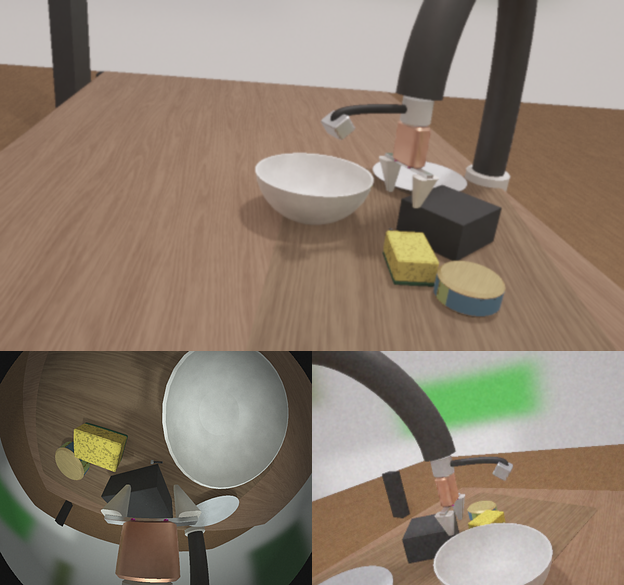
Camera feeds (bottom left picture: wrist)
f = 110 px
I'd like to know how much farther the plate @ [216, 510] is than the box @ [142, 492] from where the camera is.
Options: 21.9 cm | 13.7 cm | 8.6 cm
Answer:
13.7 cm
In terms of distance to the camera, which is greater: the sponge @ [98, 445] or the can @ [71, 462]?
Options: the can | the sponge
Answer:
the can
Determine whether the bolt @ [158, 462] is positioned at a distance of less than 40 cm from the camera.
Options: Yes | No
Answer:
Yes
